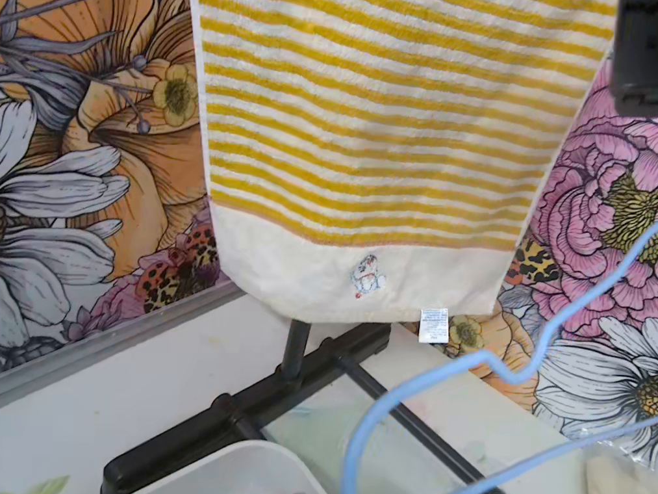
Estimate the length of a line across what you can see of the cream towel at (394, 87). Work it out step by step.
Real size ≈ 26.9 cm
Edges: (200, 87), (588, 87)
Size in the image = 588 − 200 = 388 px
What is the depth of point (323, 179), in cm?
31.7
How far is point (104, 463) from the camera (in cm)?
39.6
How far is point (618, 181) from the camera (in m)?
0.516
